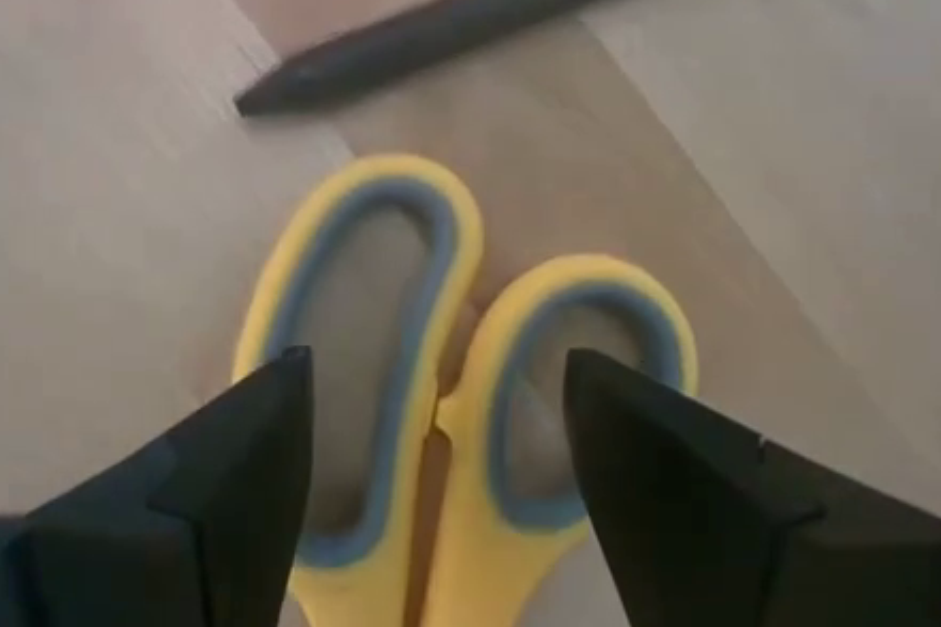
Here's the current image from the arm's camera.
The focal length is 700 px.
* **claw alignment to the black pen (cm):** right 0, up 5
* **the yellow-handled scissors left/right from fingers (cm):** right 1
